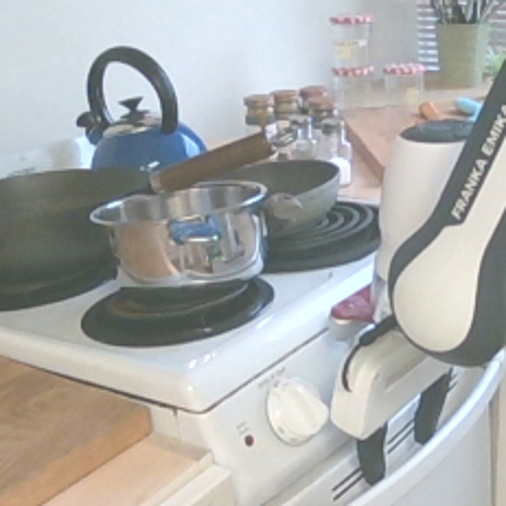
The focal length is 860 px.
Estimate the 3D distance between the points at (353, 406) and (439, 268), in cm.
18.6
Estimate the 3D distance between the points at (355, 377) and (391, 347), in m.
0.042
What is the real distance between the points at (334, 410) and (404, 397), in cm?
7.1
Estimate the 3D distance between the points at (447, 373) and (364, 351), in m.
0.165
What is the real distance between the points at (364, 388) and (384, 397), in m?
0.036
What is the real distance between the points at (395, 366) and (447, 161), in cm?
18.3
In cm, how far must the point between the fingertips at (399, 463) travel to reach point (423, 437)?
4.1
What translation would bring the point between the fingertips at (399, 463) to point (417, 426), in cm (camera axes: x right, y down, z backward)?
1.9, -3.3, -2.3
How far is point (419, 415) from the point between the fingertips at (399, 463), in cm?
5.2
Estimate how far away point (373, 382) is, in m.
0.702
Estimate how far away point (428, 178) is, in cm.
65.3
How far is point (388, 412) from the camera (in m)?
0.747
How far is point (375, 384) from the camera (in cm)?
70.6
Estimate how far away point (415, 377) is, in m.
0.765
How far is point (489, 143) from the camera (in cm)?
53.5
